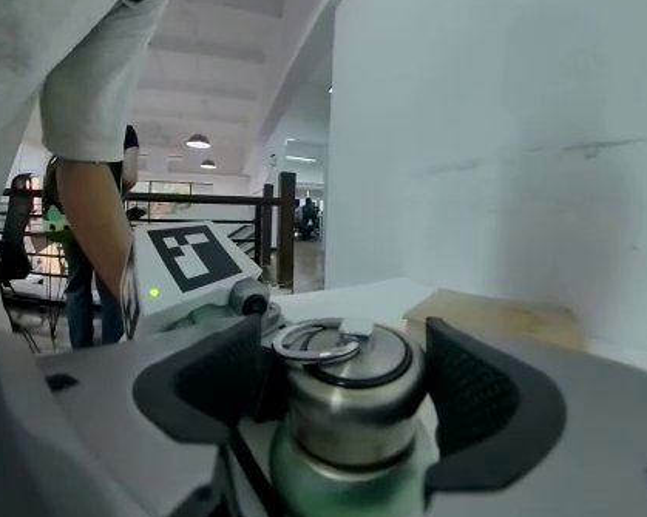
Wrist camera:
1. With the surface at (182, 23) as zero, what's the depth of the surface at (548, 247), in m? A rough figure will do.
-1.32
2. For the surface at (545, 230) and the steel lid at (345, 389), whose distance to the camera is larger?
surface at (545, 230)
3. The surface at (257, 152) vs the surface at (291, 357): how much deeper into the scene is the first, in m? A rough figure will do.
3.51
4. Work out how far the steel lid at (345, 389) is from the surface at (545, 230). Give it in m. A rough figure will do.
0.42
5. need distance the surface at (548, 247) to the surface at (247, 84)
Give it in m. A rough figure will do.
4.13
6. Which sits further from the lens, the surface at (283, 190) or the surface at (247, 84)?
surface at (247, 84)
